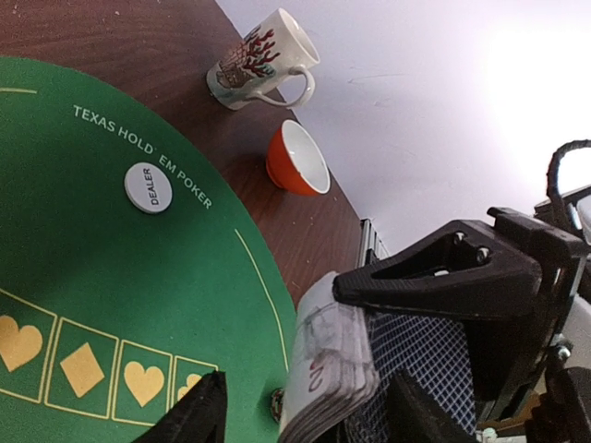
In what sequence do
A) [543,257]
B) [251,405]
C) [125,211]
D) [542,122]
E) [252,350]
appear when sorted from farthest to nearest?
[542,122] → [252,350] → [251,405] → [125,211] → [543,257]

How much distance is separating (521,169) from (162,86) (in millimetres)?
742

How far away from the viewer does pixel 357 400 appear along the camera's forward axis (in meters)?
0.07

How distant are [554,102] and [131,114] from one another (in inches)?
30.86

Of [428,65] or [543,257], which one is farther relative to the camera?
[428,65]

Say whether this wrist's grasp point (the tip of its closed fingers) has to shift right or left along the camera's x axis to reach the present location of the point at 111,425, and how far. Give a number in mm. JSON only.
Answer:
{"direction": "left", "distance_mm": 121}

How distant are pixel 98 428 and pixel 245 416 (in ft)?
0.43

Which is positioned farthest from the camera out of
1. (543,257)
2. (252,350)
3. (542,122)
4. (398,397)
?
(542,122)

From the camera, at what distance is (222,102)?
394 mm

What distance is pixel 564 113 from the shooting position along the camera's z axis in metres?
0.50

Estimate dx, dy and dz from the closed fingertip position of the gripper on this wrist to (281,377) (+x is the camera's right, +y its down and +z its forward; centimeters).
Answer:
(-2.5, 9.8, 20.0)

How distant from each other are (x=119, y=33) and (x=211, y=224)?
9.86 inches

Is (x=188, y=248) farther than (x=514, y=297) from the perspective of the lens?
Yes

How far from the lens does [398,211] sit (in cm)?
75.1

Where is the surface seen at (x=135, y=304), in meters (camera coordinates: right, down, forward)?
(-0.121, 0.052, 0.195)

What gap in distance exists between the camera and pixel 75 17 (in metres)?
0.21

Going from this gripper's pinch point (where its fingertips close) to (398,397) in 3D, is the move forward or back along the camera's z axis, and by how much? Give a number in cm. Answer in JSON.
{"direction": "back", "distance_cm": 2.0}

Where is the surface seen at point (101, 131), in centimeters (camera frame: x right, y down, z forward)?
(-17.1, -8.3, 21.4)

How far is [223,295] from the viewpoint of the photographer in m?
0.27

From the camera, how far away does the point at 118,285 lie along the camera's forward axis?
7.46 inches

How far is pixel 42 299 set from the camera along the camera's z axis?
0.453 ft

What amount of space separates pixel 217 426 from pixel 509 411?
0.462 feet

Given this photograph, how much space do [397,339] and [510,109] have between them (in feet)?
2.21

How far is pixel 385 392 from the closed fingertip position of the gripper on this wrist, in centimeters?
2.6

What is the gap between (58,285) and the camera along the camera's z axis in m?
0.15

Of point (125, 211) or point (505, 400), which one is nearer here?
point (505, 400)

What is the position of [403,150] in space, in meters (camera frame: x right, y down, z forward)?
(0.223, -0.180, 0.663)
